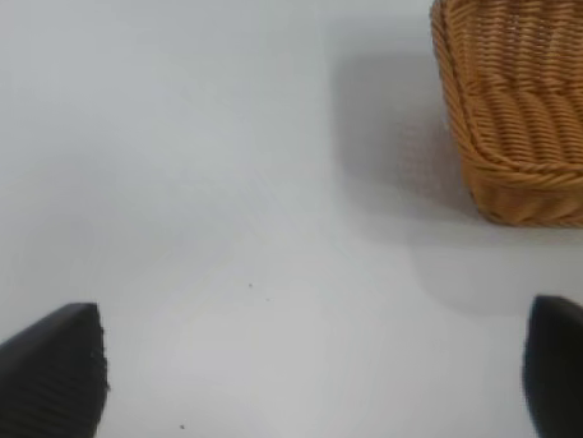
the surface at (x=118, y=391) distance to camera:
38.5 cm
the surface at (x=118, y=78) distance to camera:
55.1 cm
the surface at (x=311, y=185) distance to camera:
48.0 cm
